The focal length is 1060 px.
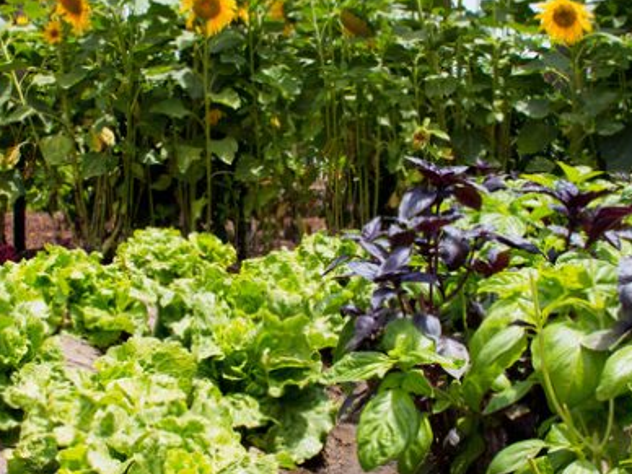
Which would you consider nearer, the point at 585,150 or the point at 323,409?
the point at 323,409

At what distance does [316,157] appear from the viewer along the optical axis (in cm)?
532

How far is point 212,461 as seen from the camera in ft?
6.51

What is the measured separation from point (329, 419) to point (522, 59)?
2.75 m

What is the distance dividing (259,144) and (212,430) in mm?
3017

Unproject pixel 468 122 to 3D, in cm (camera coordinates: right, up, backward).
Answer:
(72, 54, -510)

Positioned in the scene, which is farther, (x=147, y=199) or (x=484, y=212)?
(x=147, y=199)

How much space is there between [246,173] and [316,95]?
483mm

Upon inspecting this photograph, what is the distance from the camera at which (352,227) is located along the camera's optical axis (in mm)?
5254

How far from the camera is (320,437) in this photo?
2.77 metres

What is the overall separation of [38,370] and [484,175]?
127 cm

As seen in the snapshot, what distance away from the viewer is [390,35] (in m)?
4.90

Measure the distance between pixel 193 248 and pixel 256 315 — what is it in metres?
0.92

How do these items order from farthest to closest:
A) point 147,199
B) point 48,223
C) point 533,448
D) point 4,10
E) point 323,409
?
point 48,223 > point 147,199 > point 4,10 > point 323,409 > point 533,448

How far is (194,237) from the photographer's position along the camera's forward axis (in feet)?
13.3

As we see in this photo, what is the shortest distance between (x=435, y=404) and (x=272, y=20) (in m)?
3.02

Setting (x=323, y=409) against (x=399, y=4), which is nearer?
(x=323, y=409)

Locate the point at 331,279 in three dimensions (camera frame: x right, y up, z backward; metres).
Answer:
(0.04, -0.11, -2.82)

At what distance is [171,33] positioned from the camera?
4.79 metres

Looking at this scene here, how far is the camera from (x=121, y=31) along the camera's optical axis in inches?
184

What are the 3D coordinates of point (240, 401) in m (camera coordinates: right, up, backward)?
(-0.19, -0.41, -2.68)

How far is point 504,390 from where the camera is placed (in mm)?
2020

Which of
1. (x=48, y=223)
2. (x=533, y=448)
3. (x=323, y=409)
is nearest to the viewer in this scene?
(x=533, y=448)
